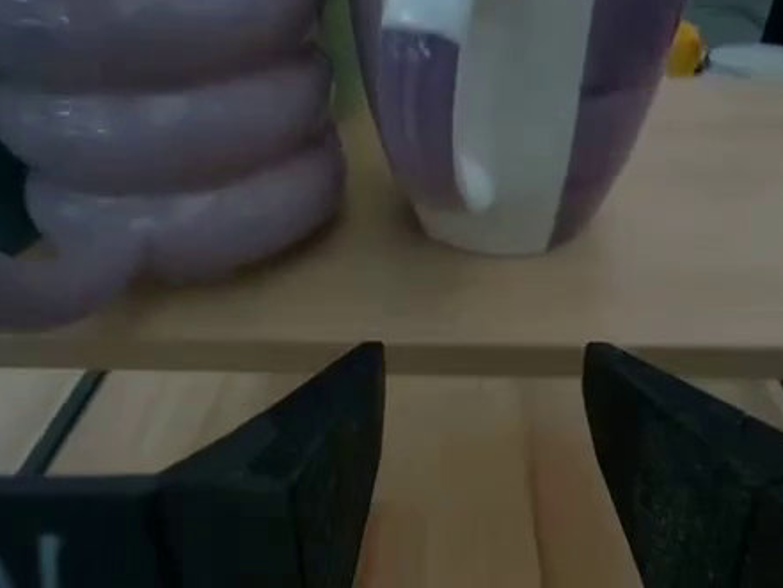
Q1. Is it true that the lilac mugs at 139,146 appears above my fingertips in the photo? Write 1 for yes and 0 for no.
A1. 1

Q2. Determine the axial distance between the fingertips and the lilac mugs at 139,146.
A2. Around 26 millimetres

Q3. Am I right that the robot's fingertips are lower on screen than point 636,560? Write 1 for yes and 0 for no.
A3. 0

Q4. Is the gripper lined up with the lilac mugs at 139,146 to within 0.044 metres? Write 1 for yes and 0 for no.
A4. 0

